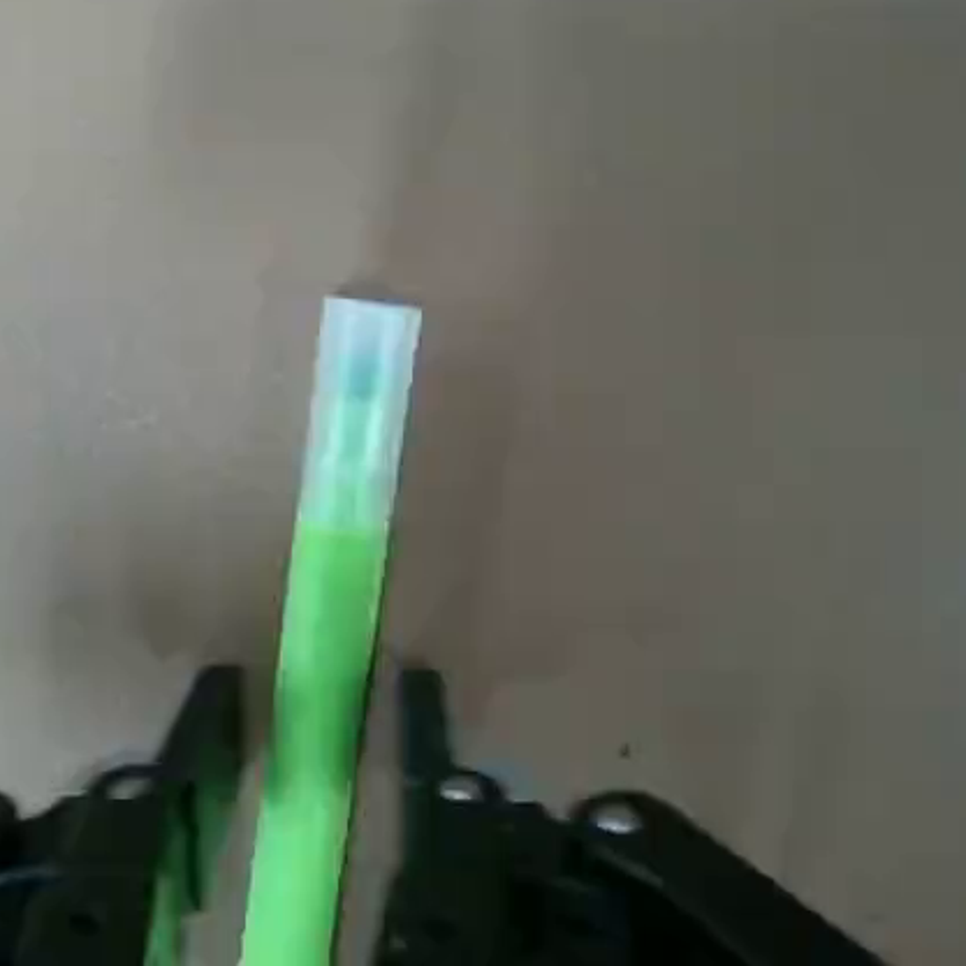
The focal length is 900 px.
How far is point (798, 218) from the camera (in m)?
0.14
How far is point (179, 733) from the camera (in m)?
0.12
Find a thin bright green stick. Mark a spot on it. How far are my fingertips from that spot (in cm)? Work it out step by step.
Where the fingertips would meet: at (322, 714), depth ≈ 15.6 cm
Thin bright green stick: at (332, 596), depth ≈ 14.3 cm
Forward = object depth − fingertip depth = 14.3 − 15.6 = -1.3 cm
Right of the fingertips ≈ 0.2 cm
Down from the fingertips ≈ -2.3 cm
Total distance = √(forward² + right² + down²) = √((-1.3)² + 0.2² + (-2.3)²) = 2.6 cm
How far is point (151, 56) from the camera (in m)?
0.14
